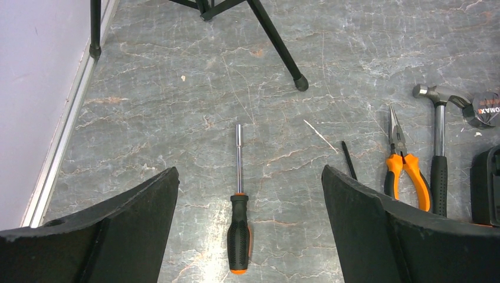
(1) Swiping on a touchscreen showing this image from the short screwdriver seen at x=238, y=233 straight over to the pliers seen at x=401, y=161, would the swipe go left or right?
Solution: right
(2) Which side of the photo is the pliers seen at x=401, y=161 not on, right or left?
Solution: left
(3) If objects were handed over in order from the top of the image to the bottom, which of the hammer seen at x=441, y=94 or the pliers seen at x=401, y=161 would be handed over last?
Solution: the pliers
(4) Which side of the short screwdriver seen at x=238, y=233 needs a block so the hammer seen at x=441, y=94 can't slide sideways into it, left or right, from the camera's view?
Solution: right
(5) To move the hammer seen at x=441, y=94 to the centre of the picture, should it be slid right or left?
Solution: left
